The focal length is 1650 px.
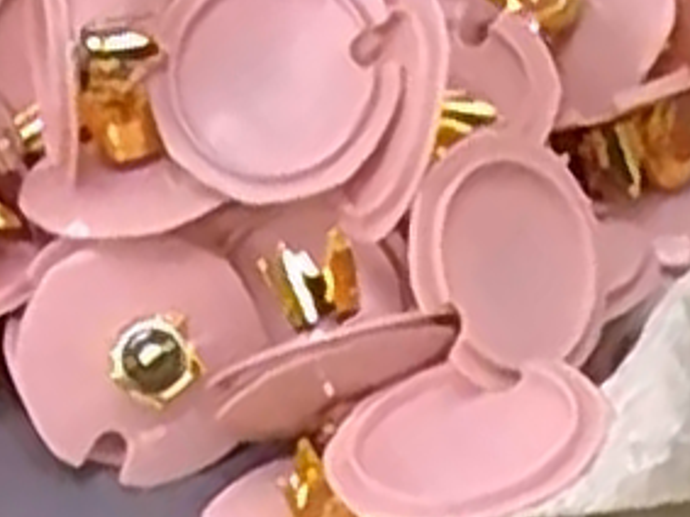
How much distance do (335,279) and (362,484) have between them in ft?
0.243

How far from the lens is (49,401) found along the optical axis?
51.0 cm

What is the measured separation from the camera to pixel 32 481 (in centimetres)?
52.1

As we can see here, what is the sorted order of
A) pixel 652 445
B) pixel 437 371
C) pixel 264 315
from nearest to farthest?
pixel 652 445 < pixel 437 371 < pixel 264 315

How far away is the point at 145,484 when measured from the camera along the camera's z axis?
1.705 feet

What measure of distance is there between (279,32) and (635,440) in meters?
0.176

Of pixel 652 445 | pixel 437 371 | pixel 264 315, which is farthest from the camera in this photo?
pixel 264 315

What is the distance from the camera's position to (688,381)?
44.1cm

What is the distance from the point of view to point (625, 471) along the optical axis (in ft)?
1.380

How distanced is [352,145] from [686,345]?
0.122 m

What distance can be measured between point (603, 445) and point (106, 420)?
6.45 inches

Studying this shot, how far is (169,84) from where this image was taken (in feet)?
1.682

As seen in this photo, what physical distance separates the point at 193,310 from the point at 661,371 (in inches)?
6.18

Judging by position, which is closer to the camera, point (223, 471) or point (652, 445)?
point (652, 445)

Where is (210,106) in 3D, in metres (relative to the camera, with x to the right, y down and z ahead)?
(-0.042, -0.048, 0.521)

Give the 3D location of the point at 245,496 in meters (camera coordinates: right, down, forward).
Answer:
(-0.032, 0.075, 0.521)

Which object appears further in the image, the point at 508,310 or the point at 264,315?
the point at 264,315

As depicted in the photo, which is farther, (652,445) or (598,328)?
(598,328)

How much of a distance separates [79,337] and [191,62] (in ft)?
0.304

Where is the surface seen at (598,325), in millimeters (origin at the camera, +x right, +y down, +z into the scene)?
(78, 21, 507)

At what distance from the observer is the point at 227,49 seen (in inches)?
20.44

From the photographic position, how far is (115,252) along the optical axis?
0.523 m

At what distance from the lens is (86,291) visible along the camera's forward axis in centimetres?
51.5
